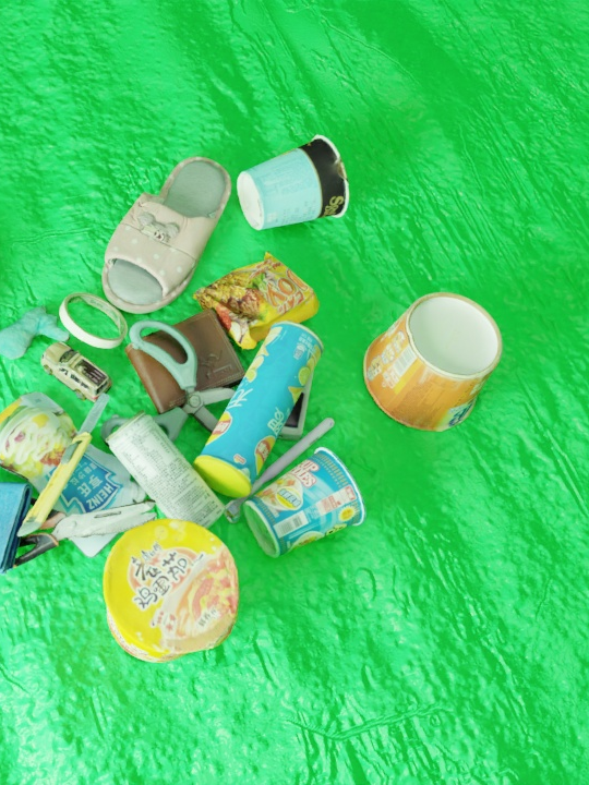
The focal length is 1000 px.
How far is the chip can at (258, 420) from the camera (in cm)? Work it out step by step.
Opposite edges: (309, 329), (215, 492)
Real size across the view ≈ 21.7 cm
Apparent size = √((309 − 215)² + (492 − 329)²) = 188 px
Distance = focal length × real size ÷ apparent size = 1000 × 21.7 ÷ 188 = 115.4 cm
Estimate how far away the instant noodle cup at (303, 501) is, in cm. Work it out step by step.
Opposite edges: (255, 538), (352, 477)
Real size across the view ≈ 12.8 cm
Apparent size = √((352 − 255)² + (538 − 477)²) = 115 px
Distance = focal length × real size ÷ apparent size = 1000 × 12.8 ÷ 115 = 111.3 cm
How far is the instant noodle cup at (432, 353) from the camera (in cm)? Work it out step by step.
Opposite edges: (487, 312), (385, 413)
Real size across the view ≈ 17.6 cm
Apparent size = √((487 − 385)² + (413 − 312)²) = 144 px
Distance = focal length × real size ÷ apparent size = 1000 × 17.6 ÷ 144 = 122.2 cm
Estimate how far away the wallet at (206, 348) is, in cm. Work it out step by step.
Opposite edges: (140, 380), (233, 344)
Real size across the view ≈ 12.0 cm
Apparent size = √((233 − 140)² + (380 − 344)²) = 100 px
Distance = focal length × real size ÷ apparent size = 1000 × 12.0 ÷ 100 = 120.0 cm
